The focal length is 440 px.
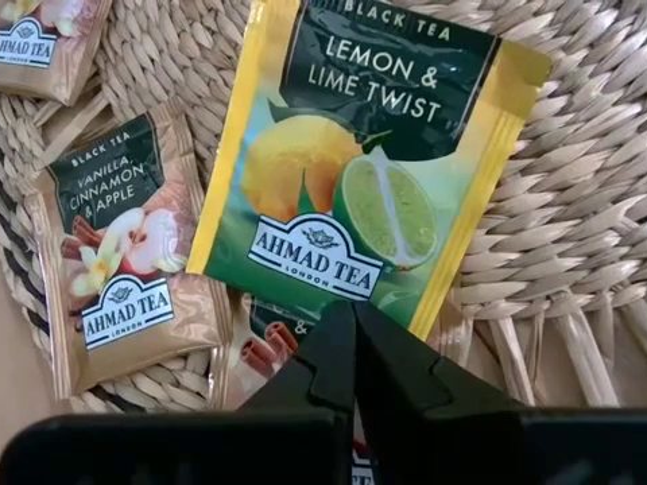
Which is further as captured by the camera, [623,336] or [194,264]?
[194,264]

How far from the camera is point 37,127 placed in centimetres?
13.3

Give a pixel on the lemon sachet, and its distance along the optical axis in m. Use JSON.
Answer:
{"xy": [418, 317], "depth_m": 0.093}

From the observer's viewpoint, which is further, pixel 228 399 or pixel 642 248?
pixel 228 399

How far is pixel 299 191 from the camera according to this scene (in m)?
0.098

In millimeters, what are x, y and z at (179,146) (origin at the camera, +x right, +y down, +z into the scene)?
(-36, -24, 109)

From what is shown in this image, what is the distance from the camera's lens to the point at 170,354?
0.332 feet

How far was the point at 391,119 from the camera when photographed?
0.093 meters

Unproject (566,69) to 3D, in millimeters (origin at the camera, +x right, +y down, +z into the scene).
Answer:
(50, -36, 91)

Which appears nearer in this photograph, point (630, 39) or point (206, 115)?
point (630, 39)

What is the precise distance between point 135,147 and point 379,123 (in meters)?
0.062

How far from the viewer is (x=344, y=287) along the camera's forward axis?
97 mm

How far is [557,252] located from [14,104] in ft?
0.520

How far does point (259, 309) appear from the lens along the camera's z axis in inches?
4.01

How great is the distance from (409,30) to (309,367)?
7.2 cm

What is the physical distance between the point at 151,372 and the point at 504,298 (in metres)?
0.083

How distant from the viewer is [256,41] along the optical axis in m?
0.101

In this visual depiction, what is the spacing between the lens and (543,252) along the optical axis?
85mm
